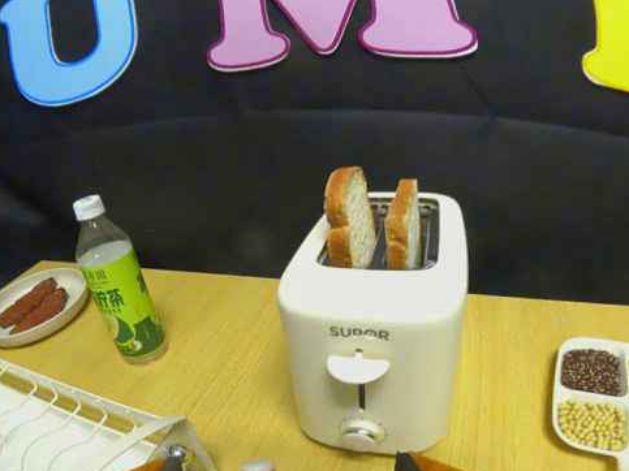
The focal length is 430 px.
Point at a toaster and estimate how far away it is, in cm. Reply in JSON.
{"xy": [369, 320], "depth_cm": 23.3}
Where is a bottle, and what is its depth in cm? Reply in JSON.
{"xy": [108, 264], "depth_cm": 37.5}
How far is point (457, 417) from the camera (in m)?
0.331
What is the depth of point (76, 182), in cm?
64.3
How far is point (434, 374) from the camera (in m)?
0.246
